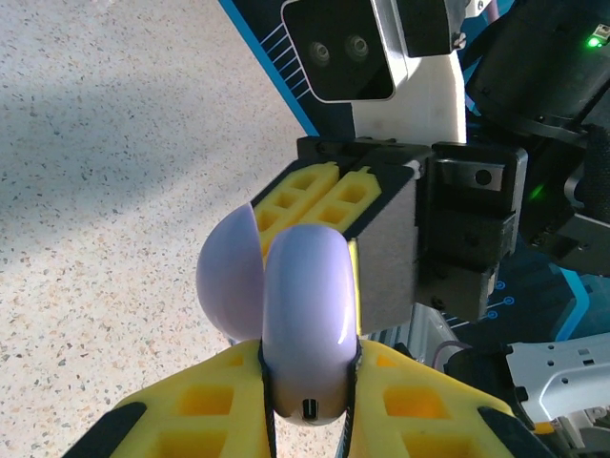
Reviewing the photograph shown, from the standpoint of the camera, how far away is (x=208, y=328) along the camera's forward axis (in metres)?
0.29

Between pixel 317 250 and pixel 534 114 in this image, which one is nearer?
pixel 317 250

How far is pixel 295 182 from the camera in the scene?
146mm

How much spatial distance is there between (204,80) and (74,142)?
8.25 inches

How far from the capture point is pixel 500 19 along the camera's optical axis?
18.1 cm

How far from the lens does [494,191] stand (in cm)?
13.5

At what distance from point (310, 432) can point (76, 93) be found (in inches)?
13.59

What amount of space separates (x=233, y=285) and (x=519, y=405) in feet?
1.22

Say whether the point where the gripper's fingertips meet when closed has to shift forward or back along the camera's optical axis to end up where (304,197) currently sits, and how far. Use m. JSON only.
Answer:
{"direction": "forward", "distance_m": 0.041}

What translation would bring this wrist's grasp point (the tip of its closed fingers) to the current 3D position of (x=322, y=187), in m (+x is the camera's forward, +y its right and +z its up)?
(0.044, 0.005, 0.049)

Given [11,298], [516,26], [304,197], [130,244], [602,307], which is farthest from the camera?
[602,307]

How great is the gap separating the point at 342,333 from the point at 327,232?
0.02 meters

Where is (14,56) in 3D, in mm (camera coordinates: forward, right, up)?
(264, -208, 123)

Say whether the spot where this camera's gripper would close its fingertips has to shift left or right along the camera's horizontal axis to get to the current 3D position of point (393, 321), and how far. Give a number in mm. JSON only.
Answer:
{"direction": "right", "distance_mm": 32}

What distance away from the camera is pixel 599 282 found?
615mm

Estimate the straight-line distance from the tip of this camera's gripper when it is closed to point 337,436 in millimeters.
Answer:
312

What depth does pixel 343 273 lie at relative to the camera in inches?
3.12

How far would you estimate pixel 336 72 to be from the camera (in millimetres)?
142

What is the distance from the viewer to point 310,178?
146 mm

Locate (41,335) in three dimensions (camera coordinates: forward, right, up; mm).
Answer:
(205, -147, -60)

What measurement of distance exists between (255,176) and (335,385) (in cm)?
38.3

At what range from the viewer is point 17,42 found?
0.887ft

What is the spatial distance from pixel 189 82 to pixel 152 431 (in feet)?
1.38

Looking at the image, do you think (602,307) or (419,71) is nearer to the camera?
(419,71)

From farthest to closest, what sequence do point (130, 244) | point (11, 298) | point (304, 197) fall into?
1. point (130, 244)
2. point (11, 298)
3. point (304, 197)

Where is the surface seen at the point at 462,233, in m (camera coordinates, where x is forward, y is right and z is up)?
(0.141, 0.060, -0.002)
